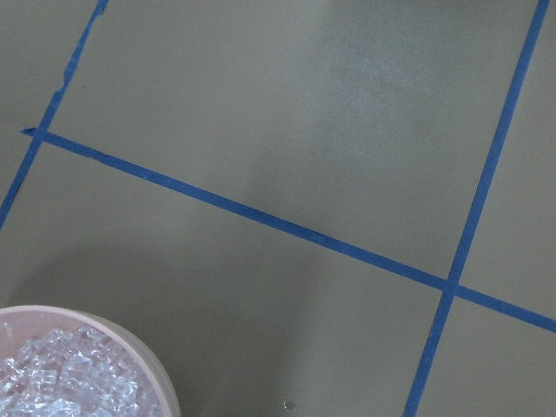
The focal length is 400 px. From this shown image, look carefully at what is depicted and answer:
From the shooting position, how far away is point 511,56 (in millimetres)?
378

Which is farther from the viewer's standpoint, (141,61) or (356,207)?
(141,61)

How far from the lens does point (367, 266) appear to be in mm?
354

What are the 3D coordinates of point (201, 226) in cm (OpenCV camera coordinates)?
(-7.1, 1.7, 36.5)

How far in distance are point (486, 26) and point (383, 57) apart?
0.341 ft

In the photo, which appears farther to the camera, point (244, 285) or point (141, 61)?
point (141, 61)

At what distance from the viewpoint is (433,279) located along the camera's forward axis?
1.151 feet

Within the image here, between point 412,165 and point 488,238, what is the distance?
92mm

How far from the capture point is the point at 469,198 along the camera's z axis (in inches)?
14.15

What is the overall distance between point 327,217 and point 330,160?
5.3 centimetres

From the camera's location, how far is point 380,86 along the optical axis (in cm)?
37.8

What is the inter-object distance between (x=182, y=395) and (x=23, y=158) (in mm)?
265

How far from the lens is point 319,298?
35.2 centimetres

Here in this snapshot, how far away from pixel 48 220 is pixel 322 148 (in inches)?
10.32

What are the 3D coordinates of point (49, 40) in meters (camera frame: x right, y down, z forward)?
(-0.229, -0.166, 0.398)

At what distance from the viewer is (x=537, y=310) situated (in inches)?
13.54

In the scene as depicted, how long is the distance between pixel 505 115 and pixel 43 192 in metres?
0.43

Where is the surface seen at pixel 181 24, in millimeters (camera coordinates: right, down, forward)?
(-96, -179, 395)

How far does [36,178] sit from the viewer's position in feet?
1.24

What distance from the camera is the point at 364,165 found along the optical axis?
36.7cm
